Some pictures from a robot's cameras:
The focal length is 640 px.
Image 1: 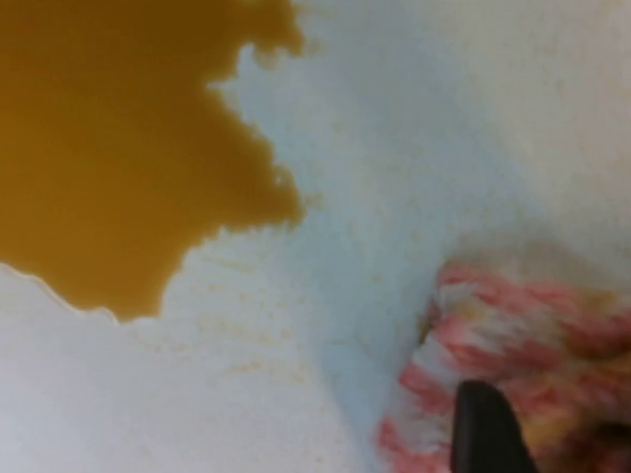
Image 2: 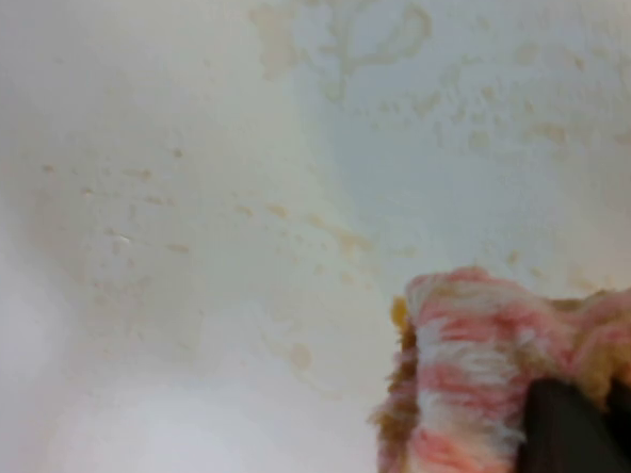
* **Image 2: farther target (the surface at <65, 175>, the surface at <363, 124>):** The surface at <65, 175>
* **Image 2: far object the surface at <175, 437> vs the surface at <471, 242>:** The surface at <175, 437>
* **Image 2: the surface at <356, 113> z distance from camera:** 241 mm
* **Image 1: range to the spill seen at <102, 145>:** 149 mm
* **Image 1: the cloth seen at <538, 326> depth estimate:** 133 mm
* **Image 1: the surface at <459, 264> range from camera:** 144 mm
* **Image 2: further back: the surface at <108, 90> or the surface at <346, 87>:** The surface at <108, 90>
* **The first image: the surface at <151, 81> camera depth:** 146 mm
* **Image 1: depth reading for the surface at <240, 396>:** 155 mm
